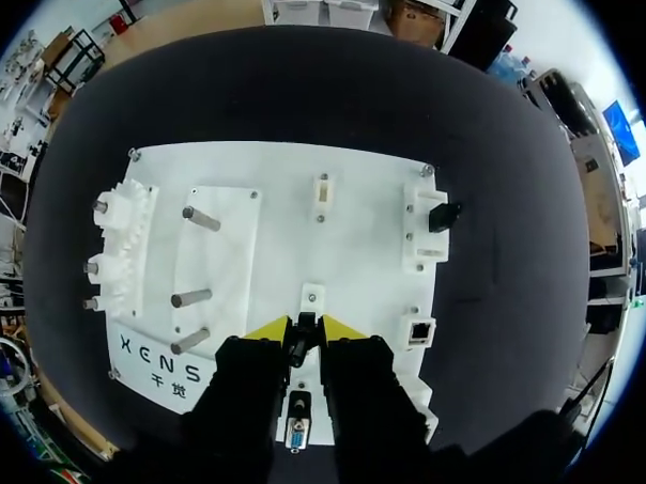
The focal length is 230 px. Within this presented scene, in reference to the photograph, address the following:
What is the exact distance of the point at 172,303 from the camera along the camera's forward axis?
4.01 inches

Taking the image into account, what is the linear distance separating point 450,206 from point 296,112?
15.2 cm

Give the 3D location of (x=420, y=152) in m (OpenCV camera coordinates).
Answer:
(0.091, -0.082, 0.183)

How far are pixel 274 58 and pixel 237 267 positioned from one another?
230 mm

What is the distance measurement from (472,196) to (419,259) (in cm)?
10.1

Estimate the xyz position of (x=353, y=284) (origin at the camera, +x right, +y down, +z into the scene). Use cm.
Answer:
(2.2, 3.0, 15.7)

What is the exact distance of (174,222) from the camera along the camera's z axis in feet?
0.505

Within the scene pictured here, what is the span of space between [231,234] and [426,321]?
0.149 metres

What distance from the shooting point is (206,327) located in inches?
5.56

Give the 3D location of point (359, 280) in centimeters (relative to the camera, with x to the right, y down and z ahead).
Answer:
(2.6, 2.7, 15.8)

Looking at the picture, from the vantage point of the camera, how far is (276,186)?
162 millimetres

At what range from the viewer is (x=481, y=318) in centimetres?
16.8

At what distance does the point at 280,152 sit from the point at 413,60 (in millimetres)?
223

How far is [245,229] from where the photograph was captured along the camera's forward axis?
0.500 feet

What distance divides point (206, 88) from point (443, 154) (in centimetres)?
25.6

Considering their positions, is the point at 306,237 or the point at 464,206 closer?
the point at 306,237

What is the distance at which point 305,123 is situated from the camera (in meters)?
0.179

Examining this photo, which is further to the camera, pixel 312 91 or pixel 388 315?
pixel 312 91

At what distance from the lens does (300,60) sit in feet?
0.624

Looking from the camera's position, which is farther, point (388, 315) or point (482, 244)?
point (482, 244)

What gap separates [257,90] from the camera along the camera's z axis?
0.182 m
